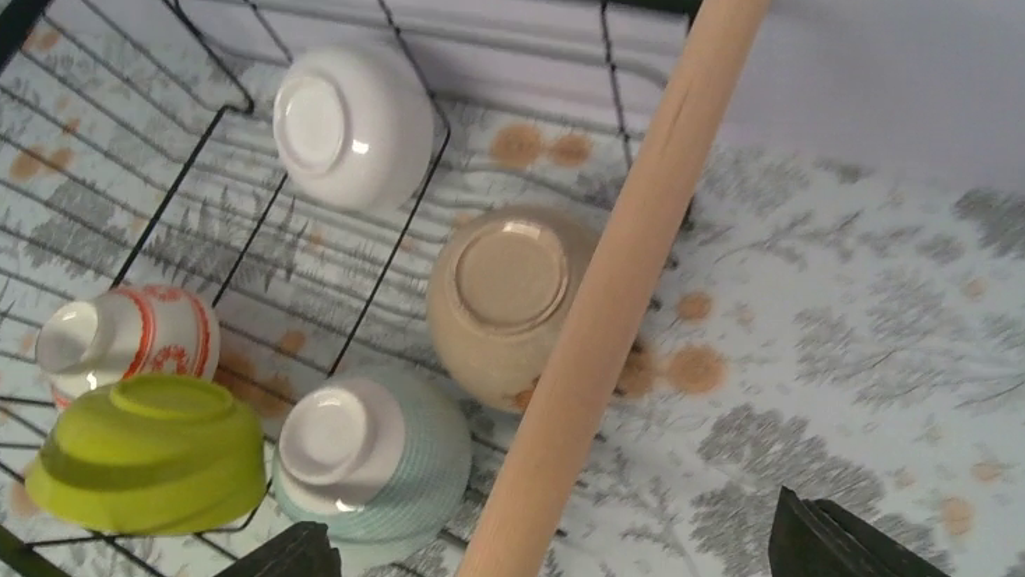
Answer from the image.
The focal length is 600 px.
Question: the white bowl near x=354, y=116 how wide
Use centimetres. No need to be exact. Tell me briefly.
Answer: A grasp on the white bowl near x=354, y=116 requires a jaw opening of about 10 centimeters.

Question: What's the as-the-crow-flies distance from the tan bowl near x=510, y=264 to the yellow-green bowl near x=144, y=467 (centimetres)? No need to be exact. Tell me briefly.
Answer: Going straight from the tan bowl near x=510, y=264 to the yellow-green bowl near x=144, y=467 covers 20 centimeters.

Question: Find the depth of the yellow-green bowl near x=144, y=467. Use centimetres. No need to be exact. Tell me briefly.
Answer: The estimated depth of the yellow-green bowl near x=144, y=467 from the camera is 29 centimeters.

